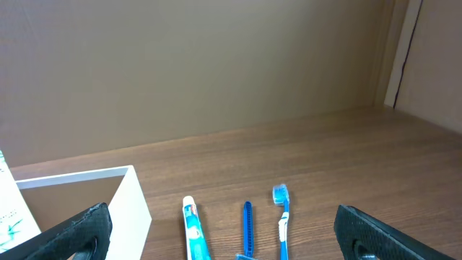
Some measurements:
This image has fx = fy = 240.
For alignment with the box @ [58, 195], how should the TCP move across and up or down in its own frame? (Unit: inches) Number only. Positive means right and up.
(-9.4, -5.8)
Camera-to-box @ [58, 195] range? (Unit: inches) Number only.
12.8
